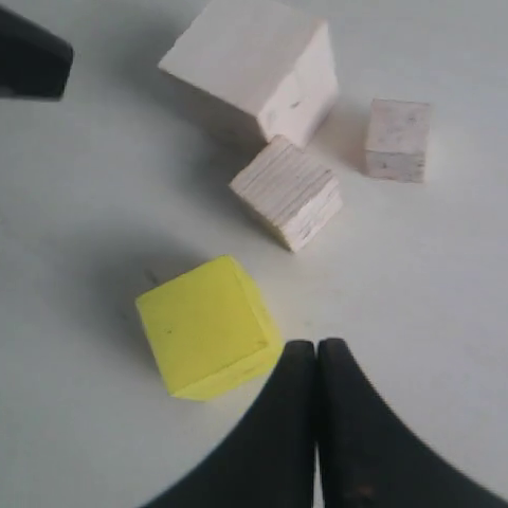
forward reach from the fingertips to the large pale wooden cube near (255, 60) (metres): 0.240
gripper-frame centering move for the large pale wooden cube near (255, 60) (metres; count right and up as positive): -0.032, 0.060
